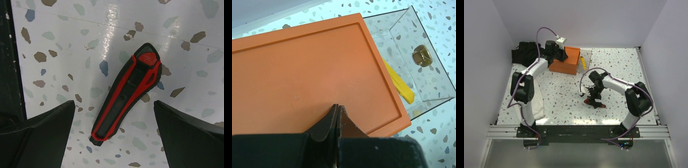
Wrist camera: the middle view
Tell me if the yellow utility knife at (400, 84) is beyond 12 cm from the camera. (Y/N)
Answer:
Y
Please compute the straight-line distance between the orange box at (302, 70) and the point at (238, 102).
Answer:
7 cm
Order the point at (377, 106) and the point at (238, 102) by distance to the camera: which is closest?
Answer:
the point at (238, 102)
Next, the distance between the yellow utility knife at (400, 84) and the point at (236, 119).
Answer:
23 cm
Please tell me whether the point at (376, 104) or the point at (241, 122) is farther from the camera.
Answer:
the point at (376, 104)
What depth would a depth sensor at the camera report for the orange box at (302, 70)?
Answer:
15 cm
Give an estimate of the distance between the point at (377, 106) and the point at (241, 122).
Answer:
14 cm
